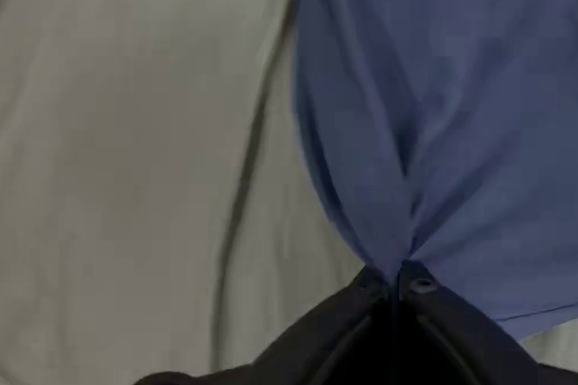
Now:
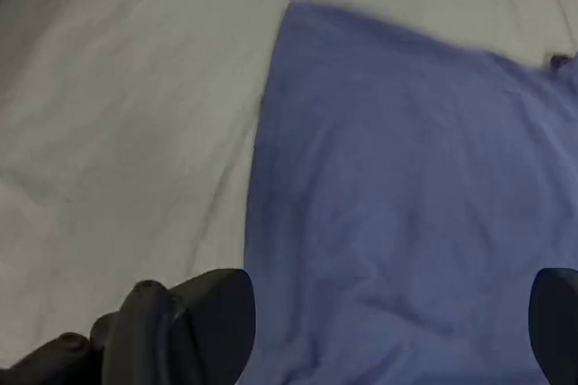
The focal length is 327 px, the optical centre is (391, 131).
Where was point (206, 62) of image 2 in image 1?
[103, 132]
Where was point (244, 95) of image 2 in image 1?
[180, 206]
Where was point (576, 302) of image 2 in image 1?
on the gripper
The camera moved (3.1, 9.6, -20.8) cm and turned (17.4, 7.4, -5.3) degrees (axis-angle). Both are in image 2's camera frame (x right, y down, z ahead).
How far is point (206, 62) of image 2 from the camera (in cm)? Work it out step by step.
In image 1: (103, 132)
Lens distortion: too large to triangulate
Depth ≈ 31.4 cm
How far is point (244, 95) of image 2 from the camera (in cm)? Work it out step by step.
In image 1: (180, 206)
Lens distortion: too large to triangulate
Depth ≈ 31.0 cm
